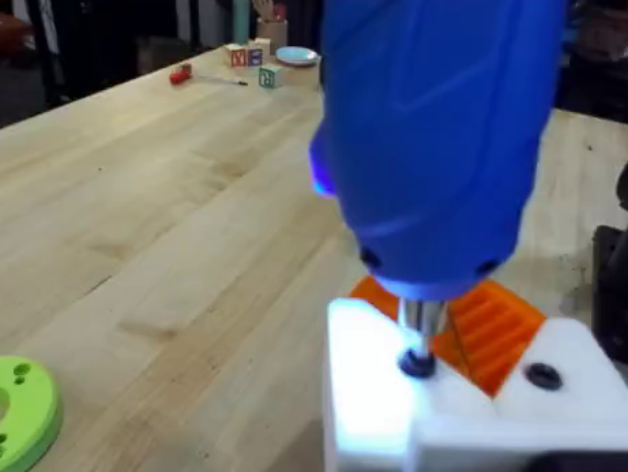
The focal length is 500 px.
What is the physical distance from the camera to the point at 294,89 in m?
0.843

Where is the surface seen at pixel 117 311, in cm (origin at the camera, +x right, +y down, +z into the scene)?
(-15.5, 6.0, 38.8)

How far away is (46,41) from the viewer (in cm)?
253.6

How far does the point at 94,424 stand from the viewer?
0.308 m

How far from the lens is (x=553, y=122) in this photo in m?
0.822

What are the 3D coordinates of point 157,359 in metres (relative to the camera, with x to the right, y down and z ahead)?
(-0.113, 0.089, 0.354)

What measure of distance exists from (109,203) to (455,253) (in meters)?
0.462

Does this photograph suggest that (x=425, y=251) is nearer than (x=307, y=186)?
Yes

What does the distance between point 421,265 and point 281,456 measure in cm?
22.5

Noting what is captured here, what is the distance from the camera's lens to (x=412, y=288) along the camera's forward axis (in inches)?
5.04

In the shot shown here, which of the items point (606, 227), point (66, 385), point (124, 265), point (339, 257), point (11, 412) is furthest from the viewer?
point (606, 227)

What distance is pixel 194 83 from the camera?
82.0 centimetres

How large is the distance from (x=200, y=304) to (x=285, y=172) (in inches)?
9.59

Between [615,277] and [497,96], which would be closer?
[497,96]

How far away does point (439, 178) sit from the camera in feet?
0.362

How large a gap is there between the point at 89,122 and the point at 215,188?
246 mm

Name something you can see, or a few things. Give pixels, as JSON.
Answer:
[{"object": "white holder", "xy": [363, 388]}, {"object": "dark screw", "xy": [414, 363]}]

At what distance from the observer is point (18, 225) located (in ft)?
1.532
